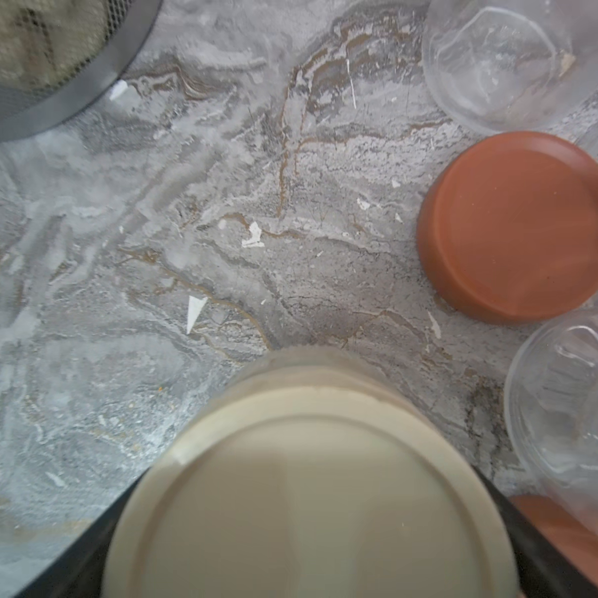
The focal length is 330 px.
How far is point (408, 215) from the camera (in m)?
0.17
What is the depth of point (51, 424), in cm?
18.4
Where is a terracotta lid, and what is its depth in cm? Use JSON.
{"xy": [520, 217], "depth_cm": 15.3}
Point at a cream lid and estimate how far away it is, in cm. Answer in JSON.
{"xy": [310, 493], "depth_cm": 6.7}
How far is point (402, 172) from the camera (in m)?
0.18
